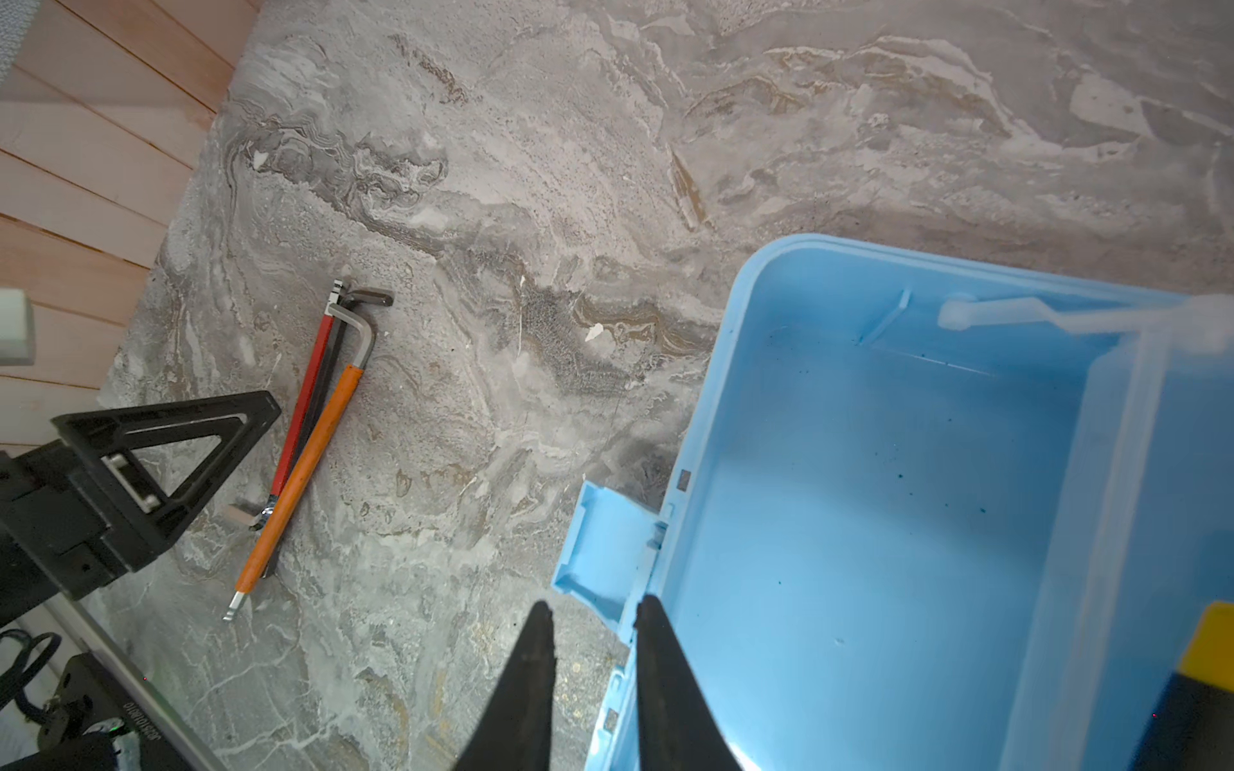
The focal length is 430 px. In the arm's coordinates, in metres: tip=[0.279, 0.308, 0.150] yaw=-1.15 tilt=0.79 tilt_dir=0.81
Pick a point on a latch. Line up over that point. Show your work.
Latch: at (601, 554)
Where the gripper would land: (645, 574)
Offset right in the picture ≈ -0.028 m
Offset up in the picture ≈ 0.001 m
Picture right, in the arm's axes = (cos(yaw), sin(yaw)) = (cos(-1.15), sin(-1.15)) = (0.408, -0.913)
Picture up, in the arm's axes = (-sin(yaw), cos(yaw)) = (0.913, 0.408)
Move = offset right × picture right + offset up × picture up = -0.028 × (0.408, -0.913) + 0.001 × (0.913, 0.408) = (-0.011, 0.026) m
Goal = tip + move = (0.279, 0.308) + (-0.011, 0.026) = (0.268, 0.334) m
Distance to move = √((-0.011)² + 0.026²) = 0.028 m
Lined up already (within 0.02 m)? 0.028 ≥ 0.02, so no
